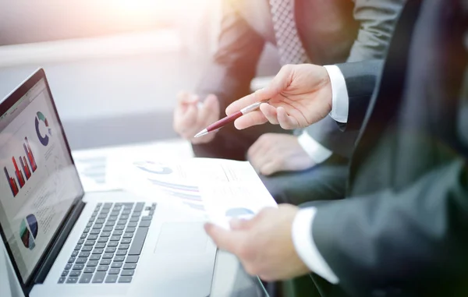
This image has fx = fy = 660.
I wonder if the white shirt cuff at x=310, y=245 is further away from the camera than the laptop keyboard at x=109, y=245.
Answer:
no
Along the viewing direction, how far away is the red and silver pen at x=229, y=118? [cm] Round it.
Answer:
roughly 98 centimeters
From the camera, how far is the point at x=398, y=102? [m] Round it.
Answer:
roughly 0.85 meters
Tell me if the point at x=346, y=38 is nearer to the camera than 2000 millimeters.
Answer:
yes
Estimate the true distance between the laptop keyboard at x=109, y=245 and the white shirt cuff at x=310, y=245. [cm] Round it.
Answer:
roughly 33 centimeters
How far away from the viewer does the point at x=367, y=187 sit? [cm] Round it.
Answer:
roughly 89 centimeters
